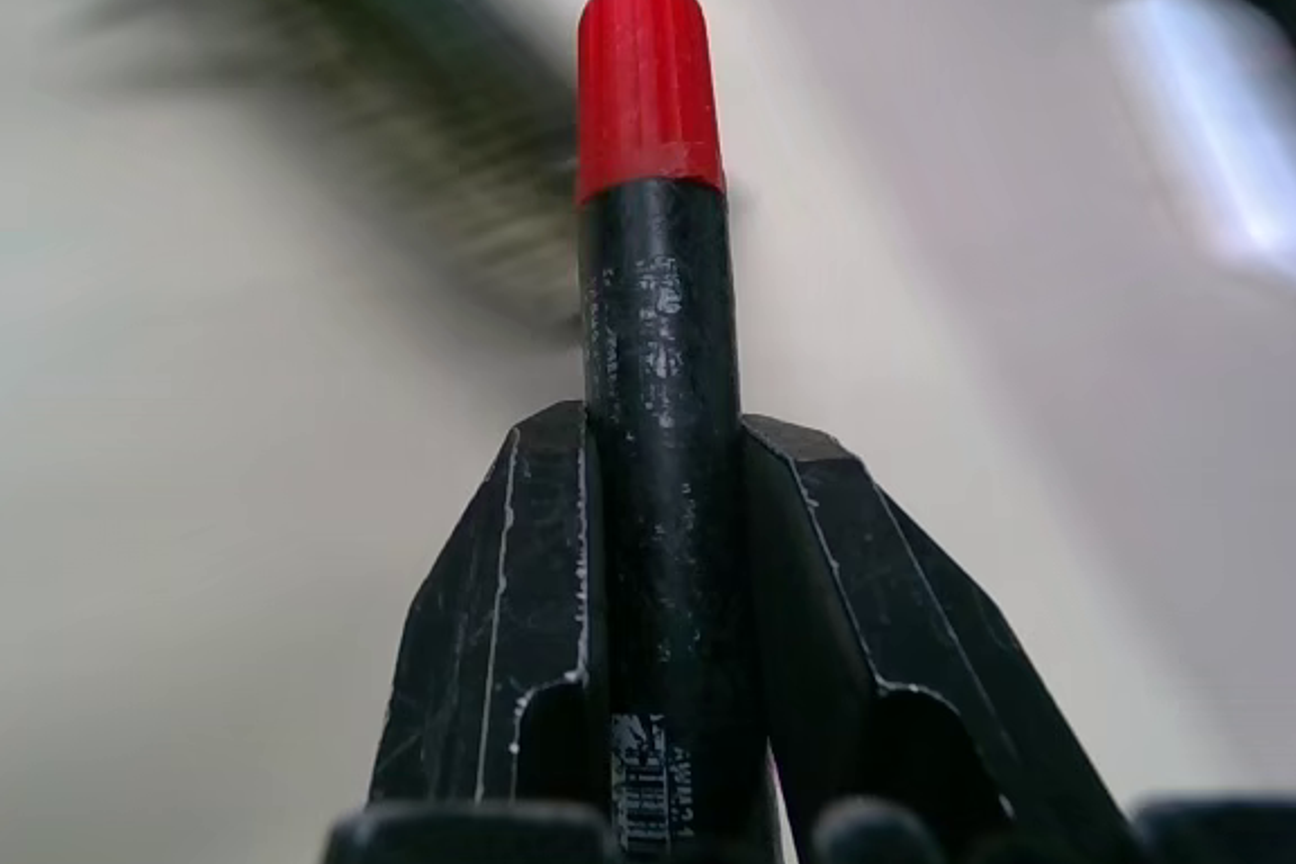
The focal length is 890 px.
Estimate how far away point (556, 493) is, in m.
0.074
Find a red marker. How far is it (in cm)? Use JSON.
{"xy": [649, 82], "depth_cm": 10.3}
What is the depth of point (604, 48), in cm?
10.6
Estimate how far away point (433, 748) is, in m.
0.056
